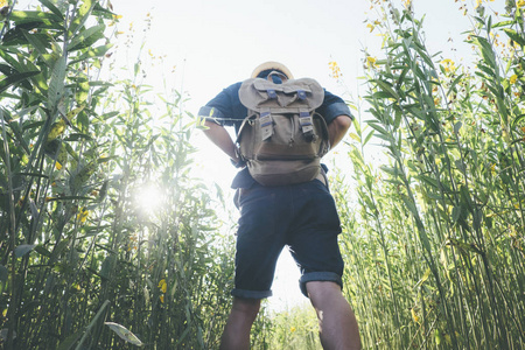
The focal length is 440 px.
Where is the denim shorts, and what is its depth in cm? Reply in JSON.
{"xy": [284, 229], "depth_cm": 205.1}
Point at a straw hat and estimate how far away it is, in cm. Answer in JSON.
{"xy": [272, 68], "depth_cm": 264.1}
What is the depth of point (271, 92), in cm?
214.8
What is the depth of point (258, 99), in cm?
215.7
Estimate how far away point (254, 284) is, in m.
1.996
